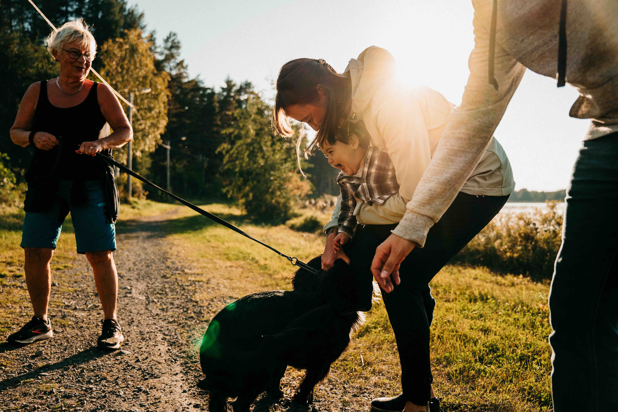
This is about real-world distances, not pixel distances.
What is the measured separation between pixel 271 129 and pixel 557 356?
1737 millimetres

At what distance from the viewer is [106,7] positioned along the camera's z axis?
2505 centimetres

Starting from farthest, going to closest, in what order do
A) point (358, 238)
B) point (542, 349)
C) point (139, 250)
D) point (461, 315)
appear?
point (139, 250)
point (461, 315)
point (542, 349)
point (358, 238)

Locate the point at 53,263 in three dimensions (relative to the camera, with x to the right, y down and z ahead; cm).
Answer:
(-351, 78, 493)

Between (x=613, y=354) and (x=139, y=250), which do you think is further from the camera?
(x=139, y=250)

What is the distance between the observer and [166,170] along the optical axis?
33.4 m

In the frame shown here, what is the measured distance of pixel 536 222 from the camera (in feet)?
21.9

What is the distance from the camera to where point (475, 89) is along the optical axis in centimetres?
109

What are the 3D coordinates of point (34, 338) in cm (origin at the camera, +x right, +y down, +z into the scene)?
(-188, 91, 246)

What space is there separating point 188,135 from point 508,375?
36.4m

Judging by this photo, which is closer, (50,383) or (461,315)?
(50,383)

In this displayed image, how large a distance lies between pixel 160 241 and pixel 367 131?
23.3 feet

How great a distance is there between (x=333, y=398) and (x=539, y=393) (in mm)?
1135

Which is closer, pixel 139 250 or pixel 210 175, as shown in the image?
pixel 139 250

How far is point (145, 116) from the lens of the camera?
17.8 m

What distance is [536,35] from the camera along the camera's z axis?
963 mm

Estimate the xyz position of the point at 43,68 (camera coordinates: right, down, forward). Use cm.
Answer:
(-1219, -634, 1652)

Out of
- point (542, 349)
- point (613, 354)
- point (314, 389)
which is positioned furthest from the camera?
point (542, 349)

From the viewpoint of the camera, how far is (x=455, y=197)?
50.1 inches

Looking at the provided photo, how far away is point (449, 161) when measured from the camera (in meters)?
1.08

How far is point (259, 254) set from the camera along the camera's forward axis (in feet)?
20.7

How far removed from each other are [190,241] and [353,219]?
6.51 metres

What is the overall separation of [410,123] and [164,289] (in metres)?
3.69
